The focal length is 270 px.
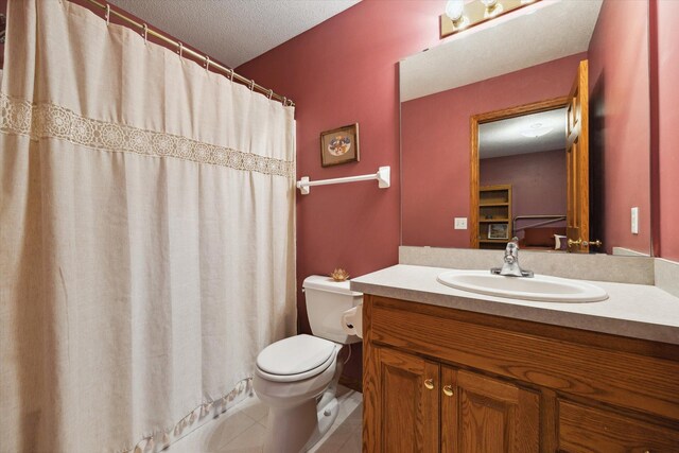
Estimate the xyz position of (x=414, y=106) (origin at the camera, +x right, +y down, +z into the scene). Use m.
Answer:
(0.41, -0.65, 1.46)

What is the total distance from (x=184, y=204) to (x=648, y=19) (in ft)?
6.42

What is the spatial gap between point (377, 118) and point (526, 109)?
0.74 m

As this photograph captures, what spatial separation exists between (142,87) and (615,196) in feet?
6.57

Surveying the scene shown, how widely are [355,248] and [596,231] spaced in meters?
1.12

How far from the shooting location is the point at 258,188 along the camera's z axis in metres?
1.67

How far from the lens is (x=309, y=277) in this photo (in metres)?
1.77

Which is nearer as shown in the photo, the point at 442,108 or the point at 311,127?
the point at 442,108

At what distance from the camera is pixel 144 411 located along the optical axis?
3.92 ft

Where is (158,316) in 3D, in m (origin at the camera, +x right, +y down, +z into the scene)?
(-0.83, 0.41, 1.23)

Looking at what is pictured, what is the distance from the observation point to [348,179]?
1591 mm

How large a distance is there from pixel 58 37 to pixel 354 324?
5.09ft

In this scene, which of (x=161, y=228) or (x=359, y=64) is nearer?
(x=161, y=228)

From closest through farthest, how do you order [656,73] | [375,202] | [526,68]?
1. [656,73]
2. [526,68]
3. [375,202]

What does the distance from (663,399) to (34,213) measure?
6.18 ft

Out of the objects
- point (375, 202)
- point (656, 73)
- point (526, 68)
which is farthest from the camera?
point (375, 202)

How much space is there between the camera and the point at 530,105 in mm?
1168

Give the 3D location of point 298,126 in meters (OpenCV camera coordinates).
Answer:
(-0.30, -0.73, 1.94)

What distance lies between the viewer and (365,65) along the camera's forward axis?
1627 millimetres

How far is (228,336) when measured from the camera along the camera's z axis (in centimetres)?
149

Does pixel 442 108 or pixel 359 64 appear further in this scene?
pixel 359 64

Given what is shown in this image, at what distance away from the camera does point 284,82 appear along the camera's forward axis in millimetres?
2012

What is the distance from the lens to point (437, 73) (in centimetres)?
139
